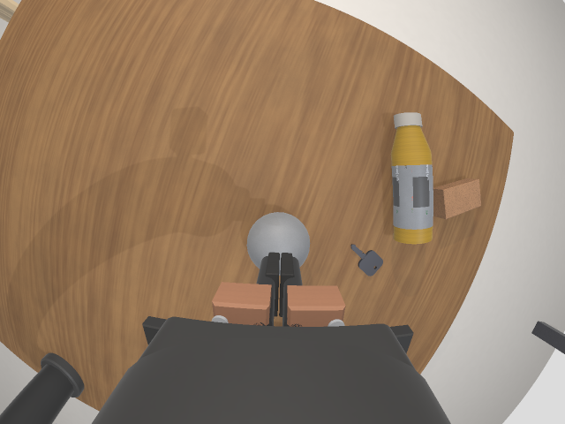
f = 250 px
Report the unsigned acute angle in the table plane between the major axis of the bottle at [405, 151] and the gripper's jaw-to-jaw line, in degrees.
83
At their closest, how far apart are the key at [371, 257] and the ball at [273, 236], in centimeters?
6
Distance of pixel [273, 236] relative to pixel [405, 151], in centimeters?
15
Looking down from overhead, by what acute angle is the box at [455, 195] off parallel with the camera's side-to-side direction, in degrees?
13
